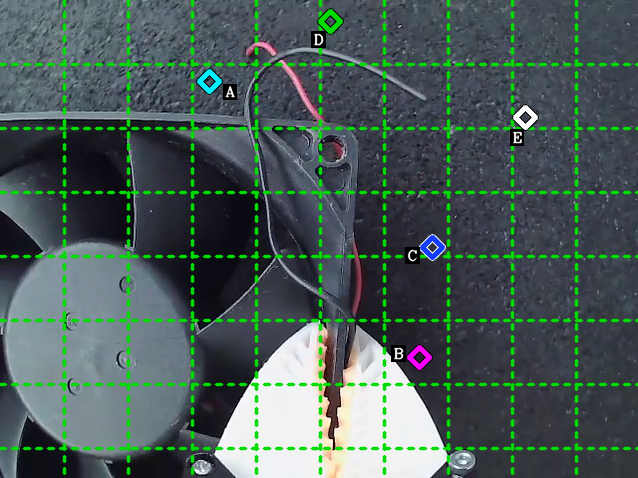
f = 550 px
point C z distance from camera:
0.130 metres
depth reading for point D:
0.133 metres
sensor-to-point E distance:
0.134 metres
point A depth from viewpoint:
0.130 metres
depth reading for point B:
0.128 metres
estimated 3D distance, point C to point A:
0.069 metres
